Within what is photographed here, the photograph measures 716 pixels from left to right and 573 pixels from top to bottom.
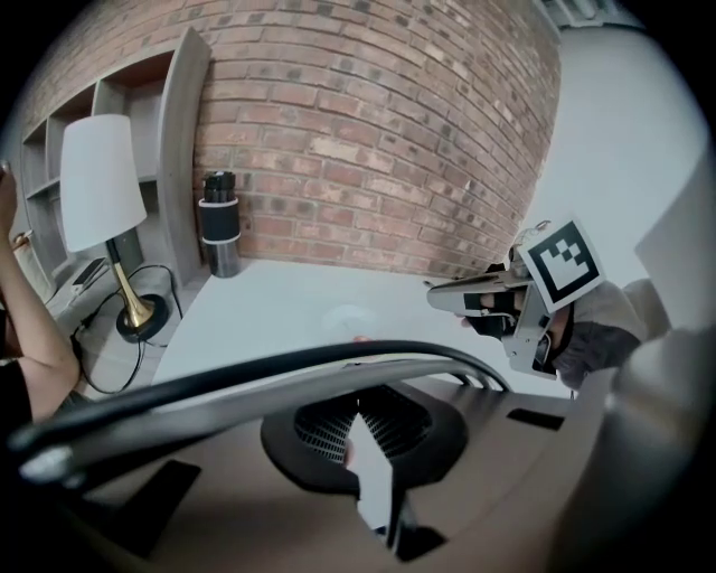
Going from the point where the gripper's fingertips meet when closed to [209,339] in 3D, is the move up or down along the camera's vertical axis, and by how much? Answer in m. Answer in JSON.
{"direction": "down", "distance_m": 0.049}

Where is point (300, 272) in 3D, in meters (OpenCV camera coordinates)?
(-0.167, -0.033, 0.490)

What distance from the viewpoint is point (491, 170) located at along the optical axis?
47.5 centimetres

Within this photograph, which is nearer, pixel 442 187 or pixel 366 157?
pixel 366 157

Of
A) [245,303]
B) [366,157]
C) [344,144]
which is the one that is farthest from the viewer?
[366,157]

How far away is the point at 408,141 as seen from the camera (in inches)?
15.17

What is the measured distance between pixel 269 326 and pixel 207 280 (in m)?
0.262

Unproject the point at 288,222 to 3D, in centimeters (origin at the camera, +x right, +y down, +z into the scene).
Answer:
(-19.5, -17.5, 44.9)

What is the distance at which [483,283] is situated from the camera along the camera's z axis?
0.166 metres

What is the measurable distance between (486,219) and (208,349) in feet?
3.233

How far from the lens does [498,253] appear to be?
2.477 ft

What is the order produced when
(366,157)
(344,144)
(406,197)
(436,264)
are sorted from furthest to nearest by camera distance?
(436,264) → (406,197) → (366,157) → (344,144)

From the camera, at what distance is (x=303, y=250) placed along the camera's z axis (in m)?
0.511

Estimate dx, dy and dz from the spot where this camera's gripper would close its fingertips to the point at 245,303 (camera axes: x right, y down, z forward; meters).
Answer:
(-0.255, -0.008, 0.227)

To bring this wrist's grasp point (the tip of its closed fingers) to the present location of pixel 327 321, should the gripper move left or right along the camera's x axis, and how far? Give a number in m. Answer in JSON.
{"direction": "left", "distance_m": 0.070}

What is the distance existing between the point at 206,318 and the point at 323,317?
248 millimetres

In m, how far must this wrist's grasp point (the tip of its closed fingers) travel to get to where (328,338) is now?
0.226

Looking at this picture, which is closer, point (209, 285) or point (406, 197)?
point (209, 285)

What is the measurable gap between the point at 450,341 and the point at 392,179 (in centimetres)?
48.4

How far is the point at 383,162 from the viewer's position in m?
0.411

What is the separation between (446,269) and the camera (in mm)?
716

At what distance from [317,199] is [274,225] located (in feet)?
0.467

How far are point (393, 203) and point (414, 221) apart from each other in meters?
0.105

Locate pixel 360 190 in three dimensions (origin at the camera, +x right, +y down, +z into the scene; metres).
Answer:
(0.012, -0.264, 0.446)

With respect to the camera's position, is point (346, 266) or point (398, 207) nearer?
point (398, 207)

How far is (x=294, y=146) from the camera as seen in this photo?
33.9cm

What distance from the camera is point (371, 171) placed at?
0.420 meters
